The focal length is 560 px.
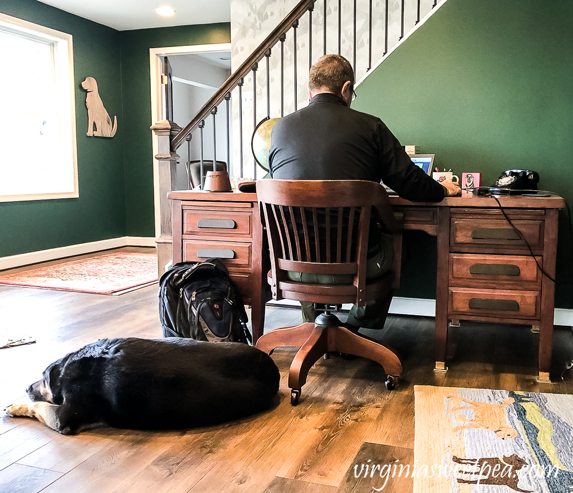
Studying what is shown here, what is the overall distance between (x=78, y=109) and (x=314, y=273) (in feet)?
15.7

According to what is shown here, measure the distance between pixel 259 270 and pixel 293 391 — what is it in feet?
2.35

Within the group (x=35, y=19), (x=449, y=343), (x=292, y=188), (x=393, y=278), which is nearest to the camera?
(x=292, y=188)

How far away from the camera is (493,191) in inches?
97.0

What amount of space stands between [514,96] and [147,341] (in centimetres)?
230

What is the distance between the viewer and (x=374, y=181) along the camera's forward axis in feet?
7.23

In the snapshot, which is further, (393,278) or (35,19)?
(35,19)

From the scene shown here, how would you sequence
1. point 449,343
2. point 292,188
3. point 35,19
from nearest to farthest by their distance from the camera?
point 292,188 < point 449,343 < point 35,19

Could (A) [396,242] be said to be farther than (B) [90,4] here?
No

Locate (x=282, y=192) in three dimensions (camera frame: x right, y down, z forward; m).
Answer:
(-0.01, -0.19, 2.00)

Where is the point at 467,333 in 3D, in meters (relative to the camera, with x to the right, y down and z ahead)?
(0.97, 0.46, 3.02)

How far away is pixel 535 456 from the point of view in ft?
5.25

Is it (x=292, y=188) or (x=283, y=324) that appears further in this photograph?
(x=283, y=324)

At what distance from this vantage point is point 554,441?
168 centimetres

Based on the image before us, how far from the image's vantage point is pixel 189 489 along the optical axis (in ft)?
4.76

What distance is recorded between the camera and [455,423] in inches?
71.4

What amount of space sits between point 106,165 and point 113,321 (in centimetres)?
375

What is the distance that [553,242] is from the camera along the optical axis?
2.20 meters

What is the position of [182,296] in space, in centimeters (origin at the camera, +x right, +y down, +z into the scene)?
(-46, 22, 247)

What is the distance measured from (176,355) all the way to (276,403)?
459 millimetres

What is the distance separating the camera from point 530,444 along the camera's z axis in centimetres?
167

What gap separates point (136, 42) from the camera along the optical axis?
21.5 feet

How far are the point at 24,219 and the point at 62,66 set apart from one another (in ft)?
5.47
